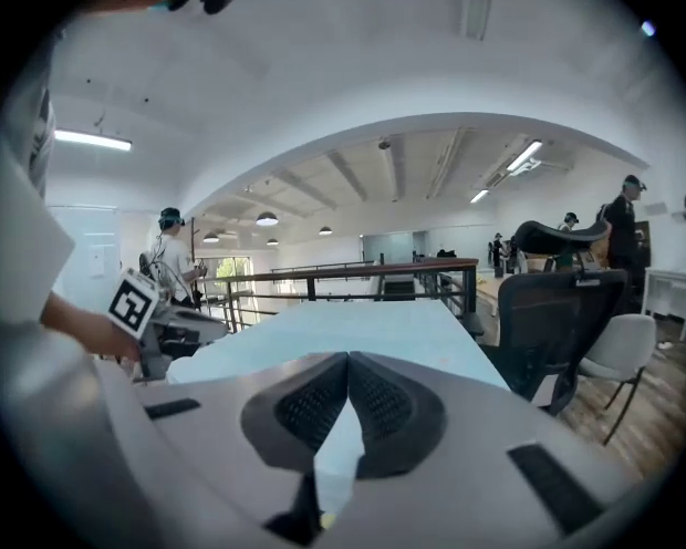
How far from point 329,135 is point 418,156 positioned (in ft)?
11.66

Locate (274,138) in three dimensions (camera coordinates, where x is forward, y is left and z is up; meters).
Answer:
(1.396, 0.732, 1.427)

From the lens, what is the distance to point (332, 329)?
28.68 inches

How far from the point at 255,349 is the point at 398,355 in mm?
512

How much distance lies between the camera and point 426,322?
0.68 meters

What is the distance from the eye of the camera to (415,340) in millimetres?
542

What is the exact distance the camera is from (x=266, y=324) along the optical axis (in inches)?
32.31

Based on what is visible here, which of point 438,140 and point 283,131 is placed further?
point 438,140

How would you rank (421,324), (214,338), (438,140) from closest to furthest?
(214,338)
(421,324)
(438,140)

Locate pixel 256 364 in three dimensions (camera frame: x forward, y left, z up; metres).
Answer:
(0.464, 0.277, -0.288)

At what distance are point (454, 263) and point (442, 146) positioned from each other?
3834 millimetres

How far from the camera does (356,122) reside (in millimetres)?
1083

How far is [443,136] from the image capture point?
2.60 m

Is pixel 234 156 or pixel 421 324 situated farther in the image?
pixel 234 156

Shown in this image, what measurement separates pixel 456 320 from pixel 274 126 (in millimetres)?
2347

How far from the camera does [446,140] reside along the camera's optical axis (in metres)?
2.68

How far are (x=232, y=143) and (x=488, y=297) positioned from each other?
3307 millimetres

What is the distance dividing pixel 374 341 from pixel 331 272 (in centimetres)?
84.2

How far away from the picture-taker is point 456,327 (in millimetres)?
581

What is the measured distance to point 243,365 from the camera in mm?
452

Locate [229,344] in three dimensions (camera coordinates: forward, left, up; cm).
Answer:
(58.9, 46.7, -29.2)

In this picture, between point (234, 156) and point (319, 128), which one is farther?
point (234, 156)

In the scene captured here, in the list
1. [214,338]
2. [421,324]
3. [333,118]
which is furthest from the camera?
[333,118]
